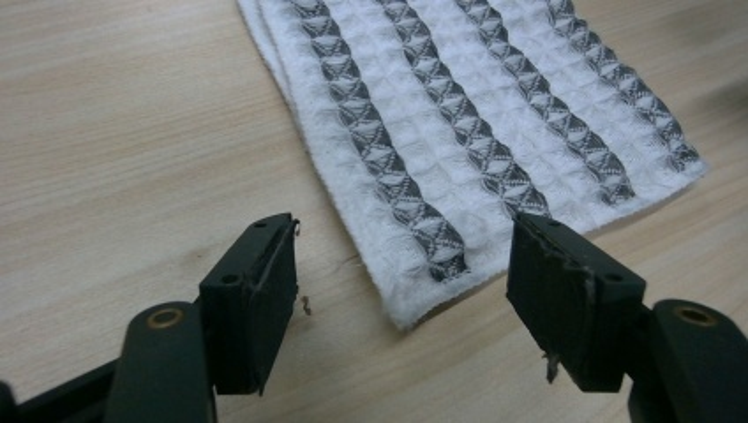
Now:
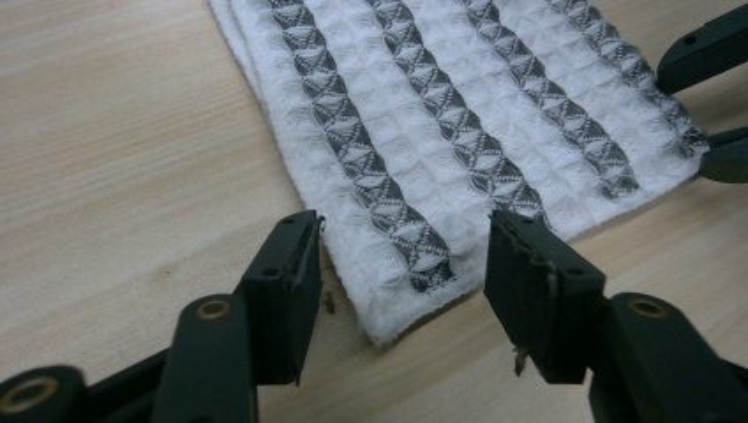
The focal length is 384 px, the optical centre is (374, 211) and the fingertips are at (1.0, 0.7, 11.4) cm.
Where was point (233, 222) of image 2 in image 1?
[262, 212]
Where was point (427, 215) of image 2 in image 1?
[444, 212]
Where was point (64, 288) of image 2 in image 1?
[101, 266]
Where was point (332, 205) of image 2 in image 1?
[357, 199]
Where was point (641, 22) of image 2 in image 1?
[636, 48]
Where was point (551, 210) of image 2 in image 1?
[555, 213]
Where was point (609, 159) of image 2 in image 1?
[608, 169]
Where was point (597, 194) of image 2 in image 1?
[597, 200]
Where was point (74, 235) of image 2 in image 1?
[110, 218]
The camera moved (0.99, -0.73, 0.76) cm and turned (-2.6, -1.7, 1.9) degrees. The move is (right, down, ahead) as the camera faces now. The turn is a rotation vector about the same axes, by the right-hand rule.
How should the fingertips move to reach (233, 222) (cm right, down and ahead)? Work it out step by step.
Match in image 1: (262, 212)
Lens distortion: small
Corrected for the turn = (262, 212) rotated by (2.6, 1.7, -1.9) degrees = (274, 198)
Disparity in x = 274 − 233 = 41 px
Pixels from centre = 274 − 374 = -100 px
Depth = (focal length × move right − pixels from centre × move ahead) ÷ disparity = (384 × 0.99 − (-100) × 0.76) ÷ 41 = (380.16 − (-76)) ÷ 41 = 456.16 ÷ 41 = 11.1 cm
Right of the camera = (x − centre x) × depth ÷ focal length = (233 − 374) × 11.1 ÷ 384 = -4.1 cm
Down from the camera = (y − centre y) × depth ÷ focal length = (222 − 211) × 11.1 ÷ 384 = 0.3 cm
Offset = (right, down, depth) − fingertips = (-4.1, 0.3, 11.1) − (1.0, 0.7, 11.4) = (-5.1, -0.4, -0.3) cm
Between the fingers? no
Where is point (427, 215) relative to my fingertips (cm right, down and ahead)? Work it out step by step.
Match in image 1: (444, 212)
Lens distortion: small
Corrected for the turn = (444, 212) rotated by (2.6, 1.7, -1.9) degrees = (456, 192)
Disparity in x = 456 − 427 = 29 px
Pixels from centre = 456 − 374 = 82 px
Depth = (focal length × move right − pixels from centre × move ahead) ÷ disparity = (384 × 0.99 − 82 × 0.76) ÷ 29 = (380.16 − 62.32) ÷ 29 = 317.84 ÷ 29 = 11.0 cm
Right of the camera = (x − centre x) × depth ÷ focal length = (427 − 374) × 11.0 ÷ 384 = 1.5 cm
Down from the camera = (y − centre y) × depth ÷ focal length = (215 − 211) × 11.0 ÷ 384 = 0.1 cm
Offset = (right, down, depth) − fingertips = (1.5, 0.1, 11.0) − (1.0, 0.7, 11.4) = (0.5, -0.6, -0.4) cm
Between the fingers? yes
